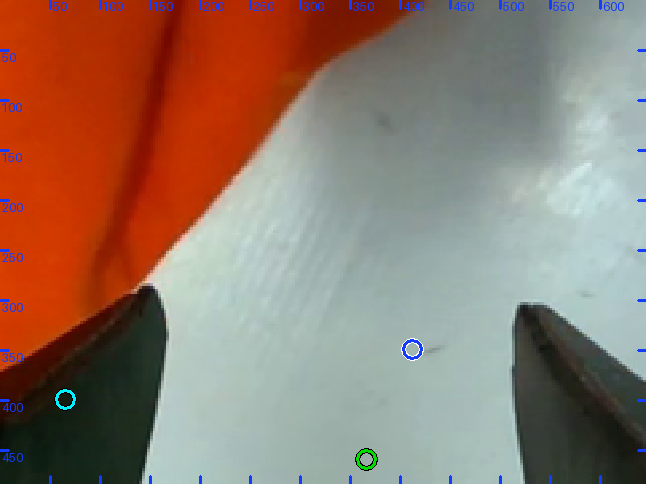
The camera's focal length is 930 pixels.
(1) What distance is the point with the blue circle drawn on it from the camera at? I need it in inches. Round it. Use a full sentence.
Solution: From the viewpoint of this photo, the point with the blue circle drawn on it is 9 inches away.
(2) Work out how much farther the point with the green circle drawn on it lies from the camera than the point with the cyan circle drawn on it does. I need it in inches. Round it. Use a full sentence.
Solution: The depth of the point with the green circle drawn on it minus the depth of the point with the cyan circle drawn on it comes out to 5 inches.
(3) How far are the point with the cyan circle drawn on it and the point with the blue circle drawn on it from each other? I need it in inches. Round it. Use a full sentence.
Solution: Between the point with the cyan circle drawn on it and the point with the blue circle drawn on it, the distance is 5 inches.
